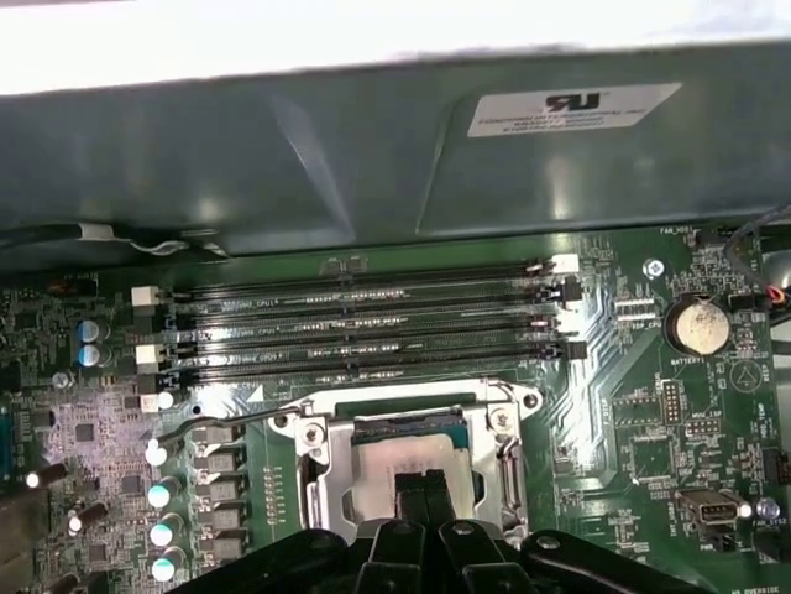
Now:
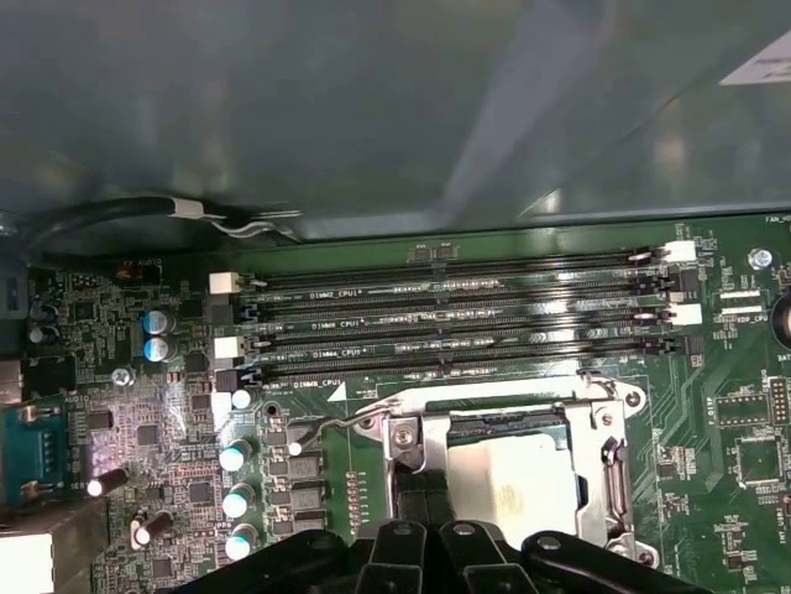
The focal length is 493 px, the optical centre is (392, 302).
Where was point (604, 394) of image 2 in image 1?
[503, 396]
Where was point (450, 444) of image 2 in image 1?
[356, 442]
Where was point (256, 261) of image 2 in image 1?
[182, 275]
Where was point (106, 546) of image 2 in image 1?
[48, 533]
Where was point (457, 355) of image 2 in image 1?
[365, 360]
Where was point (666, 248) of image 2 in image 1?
[553, 260]
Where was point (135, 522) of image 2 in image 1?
[72, 511]
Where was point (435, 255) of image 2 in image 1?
[345, 268]
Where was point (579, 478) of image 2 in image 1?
[475, 474]
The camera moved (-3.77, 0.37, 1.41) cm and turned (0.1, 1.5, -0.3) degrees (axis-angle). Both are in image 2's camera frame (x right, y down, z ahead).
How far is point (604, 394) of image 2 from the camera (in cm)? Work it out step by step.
In image 1: (503, 396)
Lens distortion: small
Without the rotation = (503, 396) rotated by (-0.1, -1.5, 0.3) degrees = (489, 397)
Disparity in x = 489 - 604 = -115 px
Pixels from centre = 489 - 392 = 97 px
Depth = (focal length * move right - pixels from centre * move ahead) / disparity = (493 * (-3.77) - 97 * 1.41) / (-115) = (-1858.61 - 136.77) / (-115) = -1995.38 / (-115) = 17.4 cm
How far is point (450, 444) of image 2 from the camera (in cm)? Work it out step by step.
In image 1: (356, 442)
Lens distortion: small
Without the rotation = (356, 442) rotated by (-0.1, -1.5, 0.3) degrees = (342, 443)
Disparity in x = 342 - 450 = -108 px
Pixels from centre = 342 - 392 = -50 px
Depth = (focal length * move right - pixels from centre * move ahead) / disparity = (493 * (-3.77) - (-50) * 1.41) / (-108) = (-1858.61 - (-70.5)) / (-108) = -1788.11 / (-108) = 16.6 cm
